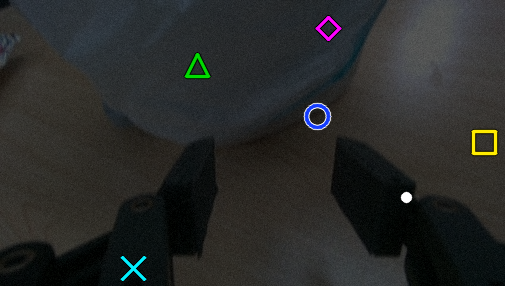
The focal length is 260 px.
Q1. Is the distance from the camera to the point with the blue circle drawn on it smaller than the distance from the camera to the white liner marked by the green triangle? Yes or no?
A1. No.

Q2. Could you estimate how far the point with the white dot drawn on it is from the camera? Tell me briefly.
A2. Roughly 7.0 cm from the viewpoint.

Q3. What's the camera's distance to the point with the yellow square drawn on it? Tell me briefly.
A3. Close to 17.7 cm.

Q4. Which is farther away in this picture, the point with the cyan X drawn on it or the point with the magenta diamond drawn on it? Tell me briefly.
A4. Probably the point with the magenta diamond drawn on it.

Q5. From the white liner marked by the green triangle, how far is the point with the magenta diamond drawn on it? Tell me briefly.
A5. Close to 6.7 cm.

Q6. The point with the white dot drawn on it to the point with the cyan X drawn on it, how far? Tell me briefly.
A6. Approximately 6.8 cm.

